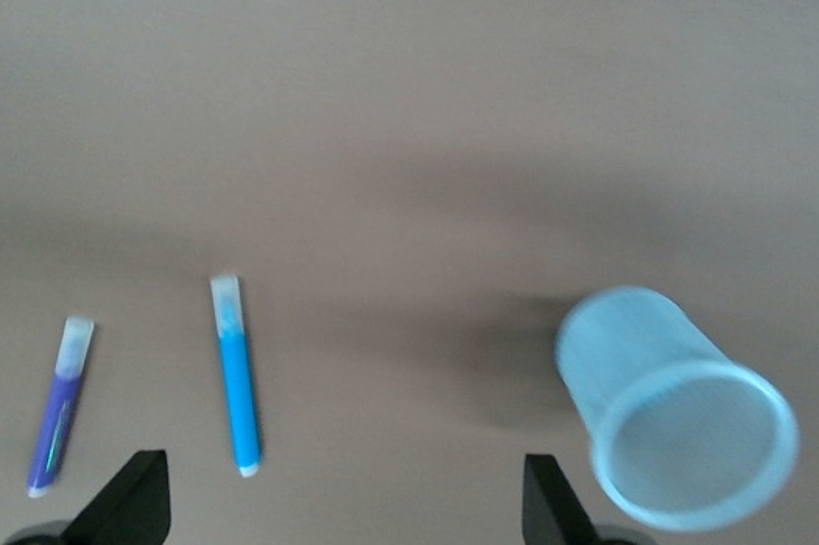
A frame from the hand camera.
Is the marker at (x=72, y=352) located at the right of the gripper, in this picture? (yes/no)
no
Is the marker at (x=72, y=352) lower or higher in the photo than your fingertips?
higher
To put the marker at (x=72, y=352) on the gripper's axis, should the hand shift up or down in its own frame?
down
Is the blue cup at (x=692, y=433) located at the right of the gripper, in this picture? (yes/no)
yes
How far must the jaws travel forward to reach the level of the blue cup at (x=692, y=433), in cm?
15.8 centimeters
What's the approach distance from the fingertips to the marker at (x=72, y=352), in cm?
20.0 centimeters
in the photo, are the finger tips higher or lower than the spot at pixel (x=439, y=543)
higher
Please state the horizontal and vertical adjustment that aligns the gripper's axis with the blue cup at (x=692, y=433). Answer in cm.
right: 17.7 centimeters; down: 6.0 centimeters
